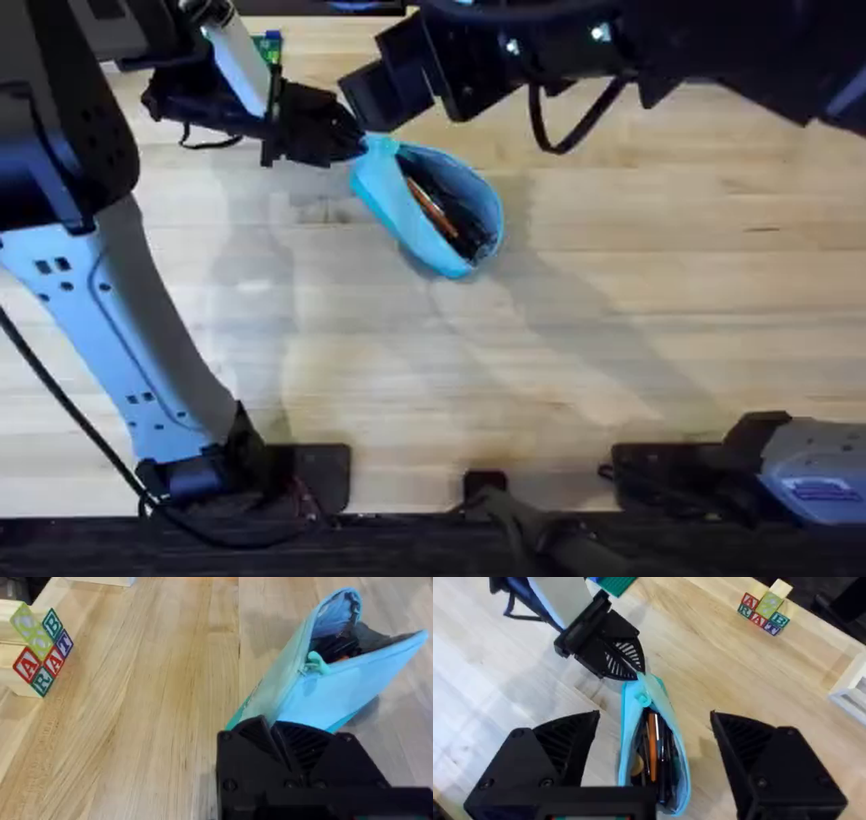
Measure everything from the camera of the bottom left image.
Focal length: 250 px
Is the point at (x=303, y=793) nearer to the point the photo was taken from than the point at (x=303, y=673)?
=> Yep.
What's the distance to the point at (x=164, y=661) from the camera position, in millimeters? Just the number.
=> 325
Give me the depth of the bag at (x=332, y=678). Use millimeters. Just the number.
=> 199
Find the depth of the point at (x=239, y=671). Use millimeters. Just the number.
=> 321
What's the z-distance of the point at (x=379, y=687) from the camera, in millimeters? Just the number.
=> 228
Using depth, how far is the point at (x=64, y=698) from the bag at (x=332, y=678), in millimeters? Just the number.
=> 289
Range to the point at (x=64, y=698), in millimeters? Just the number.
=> 292
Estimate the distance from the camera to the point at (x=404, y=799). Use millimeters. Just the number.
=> 90
